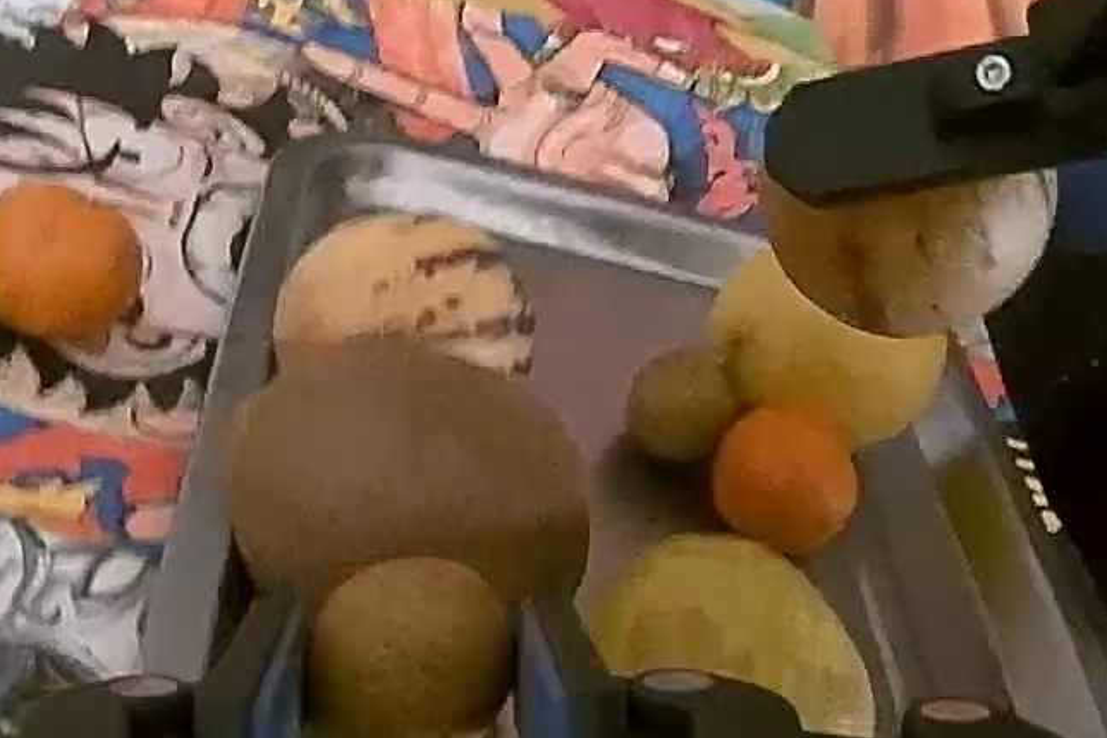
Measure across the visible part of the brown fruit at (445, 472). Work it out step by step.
Physical size: about 6.0 cm
Endpoints: (229, 472), (585, 472)
Size in pixels = 585 - 229 = 356 px
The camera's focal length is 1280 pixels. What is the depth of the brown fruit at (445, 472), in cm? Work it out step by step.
Depth = focal length * physical size / size in pixels = 1280 * 6.0 / 356 = 21.6 cm
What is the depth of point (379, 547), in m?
0.20
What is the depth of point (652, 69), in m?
0.42
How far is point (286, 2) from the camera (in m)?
0.42
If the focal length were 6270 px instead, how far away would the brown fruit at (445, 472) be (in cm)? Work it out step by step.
Depth = focal length * physical size / size in pixels = 6270 * 6.0 / 356 = 105.7 cm
